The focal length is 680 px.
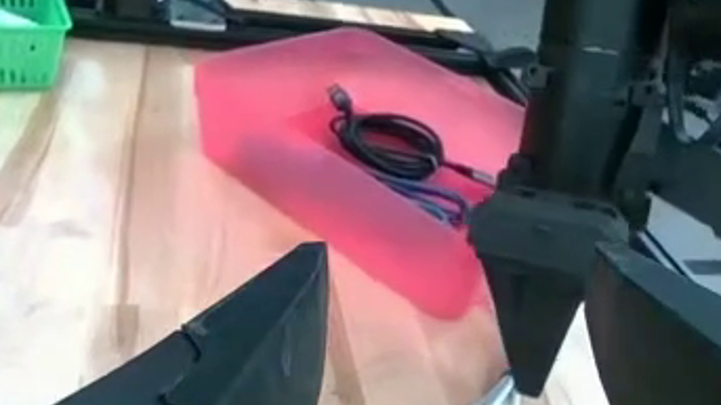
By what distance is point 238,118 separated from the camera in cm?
45.5

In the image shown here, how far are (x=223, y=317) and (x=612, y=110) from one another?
0.776 feet

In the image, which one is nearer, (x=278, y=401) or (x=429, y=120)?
(x=278, y=401)

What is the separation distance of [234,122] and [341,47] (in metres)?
0.147

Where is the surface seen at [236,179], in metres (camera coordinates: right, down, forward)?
(-0.086, -0.017, 0.487)

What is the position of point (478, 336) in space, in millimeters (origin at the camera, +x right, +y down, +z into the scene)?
(69, 78, 401)

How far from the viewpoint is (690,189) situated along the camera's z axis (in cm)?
28.1

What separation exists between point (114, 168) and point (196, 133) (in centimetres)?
7.7

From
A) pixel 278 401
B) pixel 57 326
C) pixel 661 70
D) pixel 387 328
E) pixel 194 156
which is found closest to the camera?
pixel 278 401

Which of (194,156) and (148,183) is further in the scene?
(194,156)

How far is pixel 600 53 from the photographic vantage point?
272 mm

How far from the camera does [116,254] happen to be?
0.404 metres

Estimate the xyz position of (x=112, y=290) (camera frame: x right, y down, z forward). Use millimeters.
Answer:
(-133, 47, 380)

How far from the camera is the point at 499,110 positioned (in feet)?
1.733

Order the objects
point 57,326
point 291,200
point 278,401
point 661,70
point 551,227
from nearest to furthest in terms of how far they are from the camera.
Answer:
1. point 278,401
2. point 551,227
3. point 661,70
4. point 57,326
5. point 291,200

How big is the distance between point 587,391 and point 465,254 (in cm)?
10.4

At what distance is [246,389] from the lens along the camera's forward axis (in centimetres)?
6.8

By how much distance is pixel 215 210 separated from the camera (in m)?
0.455

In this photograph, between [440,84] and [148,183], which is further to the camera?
[440,84]

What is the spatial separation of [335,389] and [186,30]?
418 millimetres

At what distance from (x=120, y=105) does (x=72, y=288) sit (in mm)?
207

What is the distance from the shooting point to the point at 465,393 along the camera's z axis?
1.196 ft

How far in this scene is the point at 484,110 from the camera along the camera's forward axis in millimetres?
535
